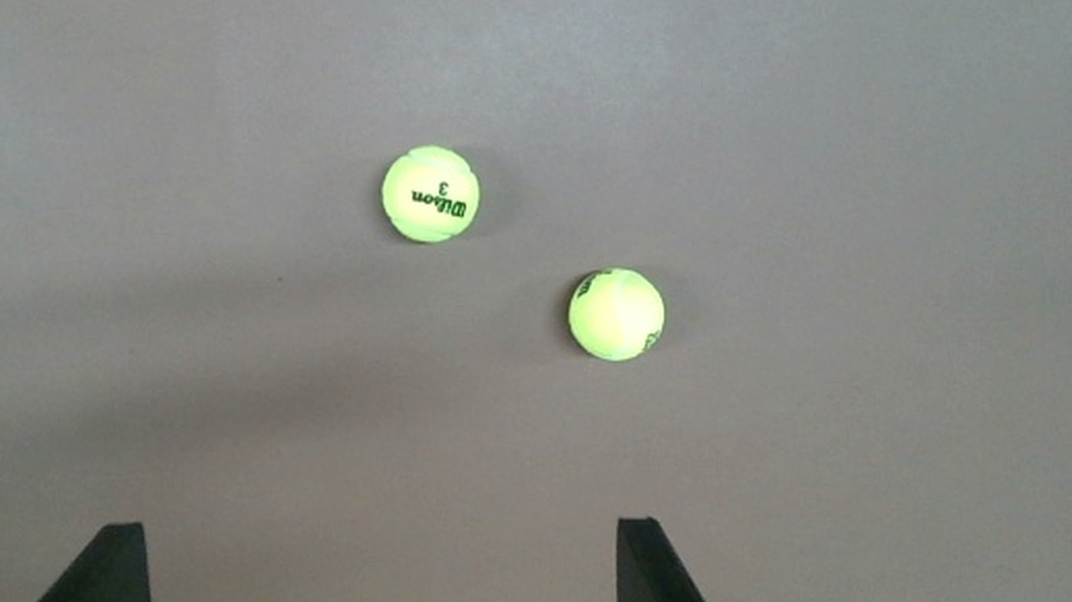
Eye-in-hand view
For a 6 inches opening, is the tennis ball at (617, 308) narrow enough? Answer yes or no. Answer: Yes.
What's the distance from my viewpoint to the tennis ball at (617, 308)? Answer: Estimated at 57.0 centimetres.
